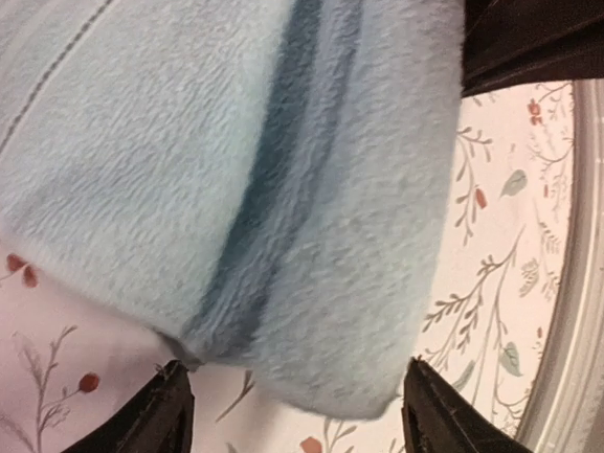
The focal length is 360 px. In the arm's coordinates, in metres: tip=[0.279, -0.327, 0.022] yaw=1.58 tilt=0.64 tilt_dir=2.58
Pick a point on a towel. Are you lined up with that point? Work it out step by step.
Towel: pixel (209, 136)
Spot straight below the gripper: (297, 379)
Gap right in the picture ≈ -0.023 m
Gap up in the picture ≈ 0.070 m
Picture right, in the arm's axes = (cos(yaw), sin(yaw)) = (cos(1.58), sin(1.58)) = (-0.009, 1.000)
Picture up, in the arm's axes = (-sin(yaw), cos(yaw)) = (-1.000, -0.009)
Move = gap right × picture right + gap up × picture up = -0.023 × (-0.009, 1.000) + 0.070 × (-1.000, -0.009) = (-0.070, -0.024) m
Goal = tip + move = (0.279, -0.327) + (-0.070, -0.024) = (0.209, -0.351) m
Distance to move = √((-0.070)² + (-0.024)²) = 0.074 m
Lined up (within 0.02 m)? 0.074 ≥ 0.02, so no
